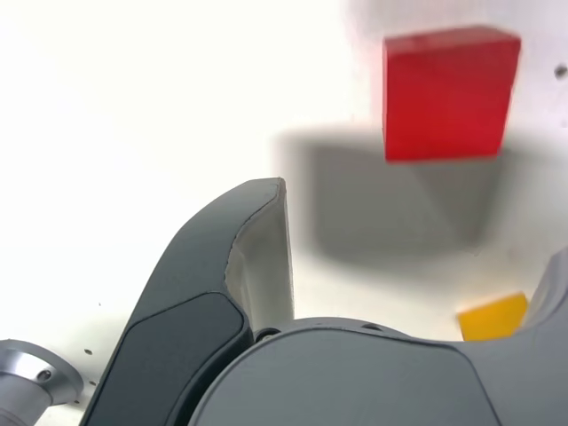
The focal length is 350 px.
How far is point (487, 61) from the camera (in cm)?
10.8
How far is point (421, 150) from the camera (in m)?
0.128
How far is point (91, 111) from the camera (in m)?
0.193
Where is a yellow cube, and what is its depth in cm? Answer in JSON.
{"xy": [493, 317], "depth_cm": 21.3}
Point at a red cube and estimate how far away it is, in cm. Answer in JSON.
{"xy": [450, 94], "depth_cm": 11.5}
